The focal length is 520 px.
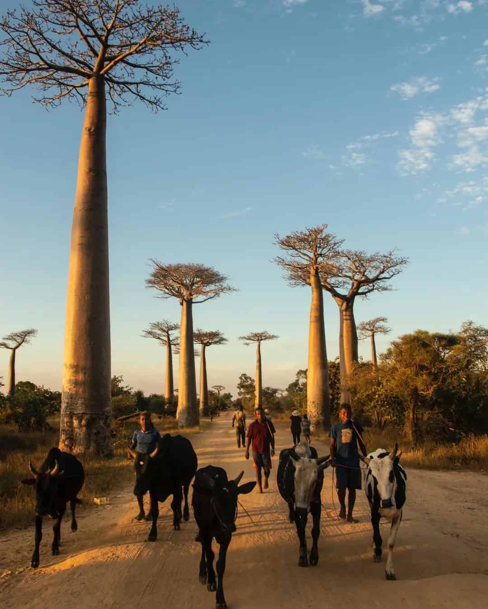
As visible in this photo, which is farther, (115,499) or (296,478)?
(115,499)

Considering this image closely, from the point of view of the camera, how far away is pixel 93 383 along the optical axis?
11156mm

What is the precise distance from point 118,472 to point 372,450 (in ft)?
19.7

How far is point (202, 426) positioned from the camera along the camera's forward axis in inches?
1096

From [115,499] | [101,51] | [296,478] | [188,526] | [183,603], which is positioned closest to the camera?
[183,603]

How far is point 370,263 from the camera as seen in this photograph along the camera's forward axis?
23.7 m

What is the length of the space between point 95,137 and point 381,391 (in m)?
10.3

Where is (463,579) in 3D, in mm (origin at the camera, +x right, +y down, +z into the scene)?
(1794, 2251, 4227)

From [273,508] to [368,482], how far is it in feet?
7.21

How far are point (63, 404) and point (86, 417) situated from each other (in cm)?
63

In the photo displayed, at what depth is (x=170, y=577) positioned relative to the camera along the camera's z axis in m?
4.64

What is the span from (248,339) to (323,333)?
86.0 feet

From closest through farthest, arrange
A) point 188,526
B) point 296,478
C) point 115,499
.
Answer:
point 296,478, point 188,526, point 115,499

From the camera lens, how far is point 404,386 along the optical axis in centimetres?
1403

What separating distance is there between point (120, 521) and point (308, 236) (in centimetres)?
1823

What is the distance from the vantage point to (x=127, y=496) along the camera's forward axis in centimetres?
845

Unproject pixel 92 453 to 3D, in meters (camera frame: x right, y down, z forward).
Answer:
(-3.23, 3.17, 11.04)

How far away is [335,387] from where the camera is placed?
25.4 meters

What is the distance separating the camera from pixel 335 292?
2475 centimetres

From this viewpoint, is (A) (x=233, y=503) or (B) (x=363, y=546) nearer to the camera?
(A) (x=233, y=503)

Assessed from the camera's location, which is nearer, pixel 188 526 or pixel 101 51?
pixel 188 526

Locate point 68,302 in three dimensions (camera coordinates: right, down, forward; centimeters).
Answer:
(-390, -4, 1148)

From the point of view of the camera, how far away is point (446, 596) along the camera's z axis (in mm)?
3928
